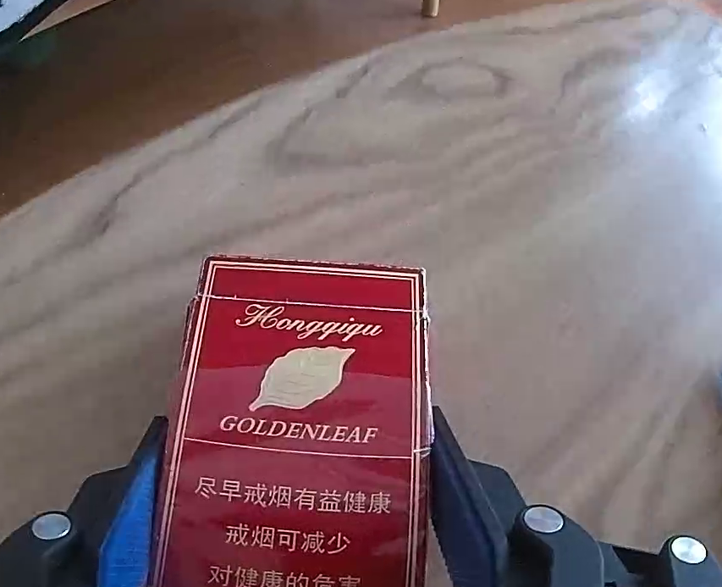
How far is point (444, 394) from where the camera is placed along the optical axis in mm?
140

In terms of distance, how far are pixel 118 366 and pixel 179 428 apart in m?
0.050

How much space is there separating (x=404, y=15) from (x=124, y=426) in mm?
1145

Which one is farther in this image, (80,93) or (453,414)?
(80,93)

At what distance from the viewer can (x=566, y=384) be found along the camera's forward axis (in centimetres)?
14.5

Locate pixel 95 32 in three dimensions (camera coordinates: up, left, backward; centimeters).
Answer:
(59.3, 57.7, -95.4)

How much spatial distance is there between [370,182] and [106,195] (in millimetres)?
93

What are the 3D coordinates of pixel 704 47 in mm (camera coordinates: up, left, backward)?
(171, -251, -281)

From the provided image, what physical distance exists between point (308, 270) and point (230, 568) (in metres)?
0.067

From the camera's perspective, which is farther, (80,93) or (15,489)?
(80,93)

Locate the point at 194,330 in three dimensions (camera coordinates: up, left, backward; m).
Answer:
(-0.008, 0.035, -0.107)

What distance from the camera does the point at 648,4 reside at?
30.1cm

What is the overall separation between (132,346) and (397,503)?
0.088 meters

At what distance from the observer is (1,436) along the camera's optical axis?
0.119 meters

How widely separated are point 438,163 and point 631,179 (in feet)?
0.281

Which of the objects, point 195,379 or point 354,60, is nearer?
point 195,379

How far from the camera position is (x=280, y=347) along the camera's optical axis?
0.109 metres

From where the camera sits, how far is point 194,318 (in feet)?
0.356

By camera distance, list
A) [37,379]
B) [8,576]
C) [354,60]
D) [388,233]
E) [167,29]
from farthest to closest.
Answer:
[167,29] → [354,60] → [388,233] → [37,379] → [8,576]

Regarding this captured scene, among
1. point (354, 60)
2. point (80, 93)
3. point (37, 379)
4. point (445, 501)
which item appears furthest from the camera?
point (80, 93)

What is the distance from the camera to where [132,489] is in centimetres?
8.2

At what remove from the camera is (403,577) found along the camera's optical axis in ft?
0.286

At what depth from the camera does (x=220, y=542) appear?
88 millimetres
